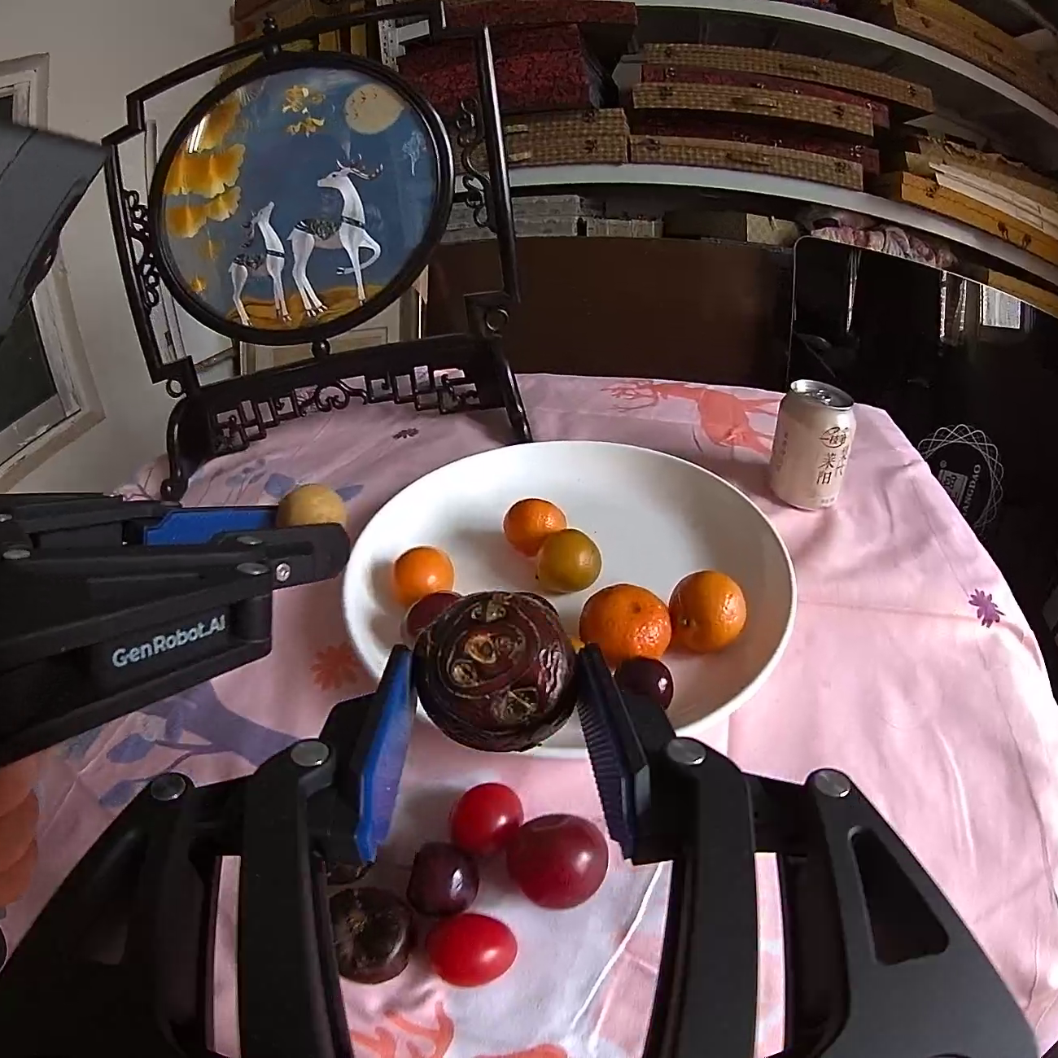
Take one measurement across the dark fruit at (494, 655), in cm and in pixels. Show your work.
True size ≈ 3.8 cm
Endpoints: (491, 591), (499, 751)
Size in pixels = √((499 − 491)² + (751 − 591)²) = 160 px
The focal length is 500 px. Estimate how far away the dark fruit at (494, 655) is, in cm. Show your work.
Distance = focal length × true size ÷ size in pixels = 500 × 3.8 ÷ 160 = 11.9 cm
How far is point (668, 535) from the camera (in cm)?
32.5
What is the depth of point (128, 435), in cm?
109.6
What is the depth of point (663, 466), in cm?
35.1
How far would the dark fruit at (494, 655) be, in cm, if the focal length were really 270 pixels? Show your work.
Distance = focal length × true size ÷ size in pixels = 270 × 3.8 ÷ 160 = 6.4 cm
